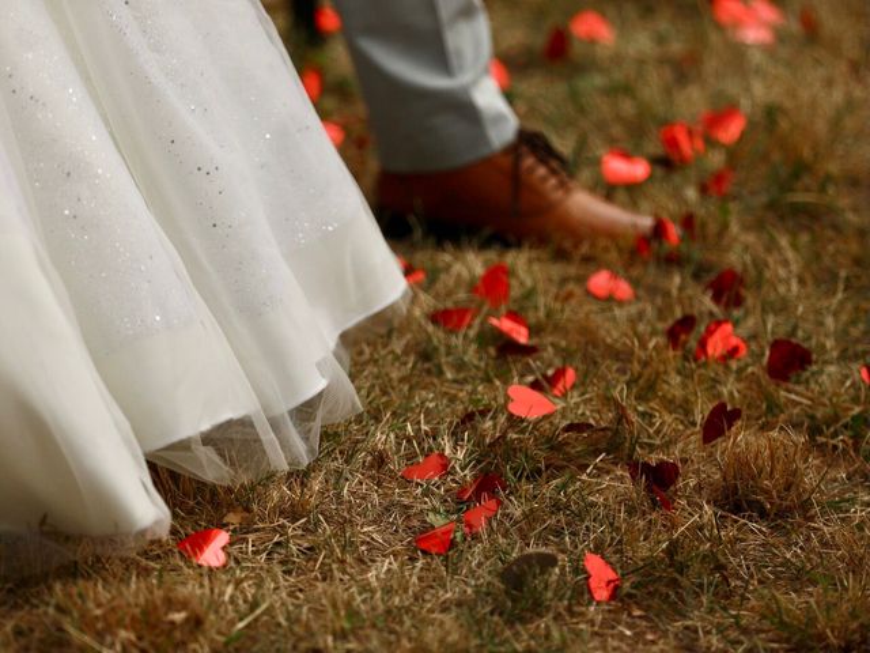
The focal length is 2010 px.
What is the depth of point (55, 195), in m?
1.451
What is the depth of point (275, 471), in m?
1.561
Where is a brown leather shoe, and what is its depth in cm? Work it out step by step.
Position in the image: (507, 197)
Opposite edges: (377, 187), (651, 219)
Span in the image = sqrt((651 - 377)^2 + (219 - 187)^2) = 276 px
Physical span ≈ 27.5 cm
Depth = focal length * physical span / span in the image = 2010 * 27.5 / 276 = 200.3 cm
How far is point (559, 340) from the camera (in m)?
1.818
